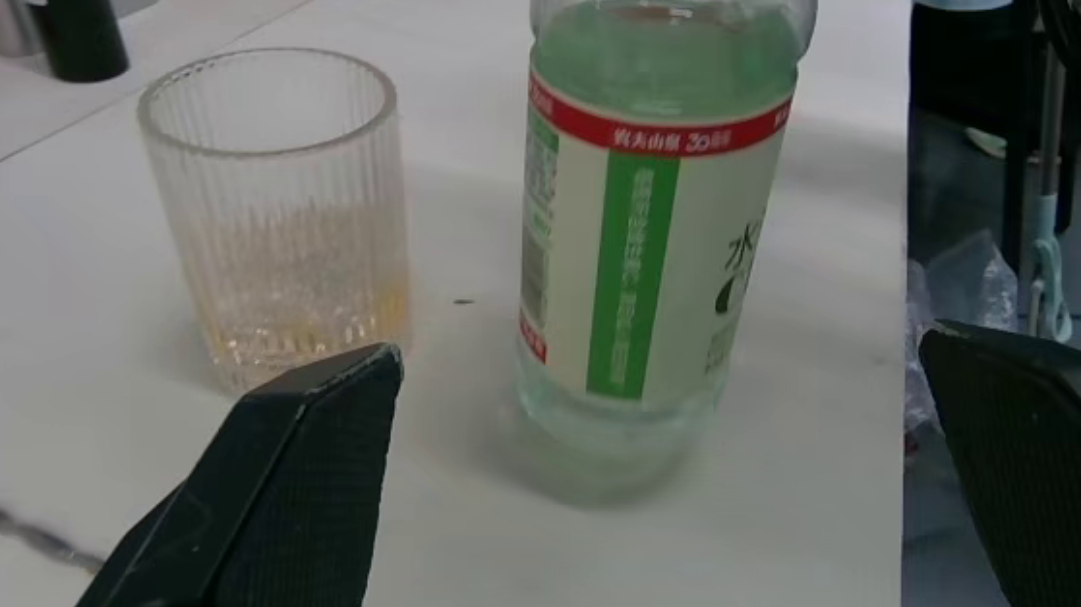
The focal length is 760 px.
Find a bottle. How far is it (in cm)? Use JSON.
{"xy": [673, 8], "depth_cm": 15.1}
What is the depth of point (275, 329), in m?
0.223
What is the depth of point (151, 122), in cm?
19.4
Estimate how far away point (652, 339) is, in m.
0.189
